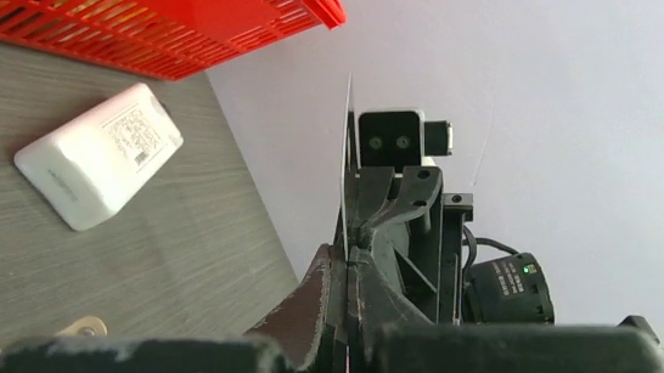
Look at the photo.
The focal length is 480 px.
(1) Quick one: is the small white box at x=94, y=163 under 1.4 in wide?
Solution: No.
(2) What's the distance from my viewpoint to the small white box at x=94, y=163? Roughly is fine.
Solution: 14 in.
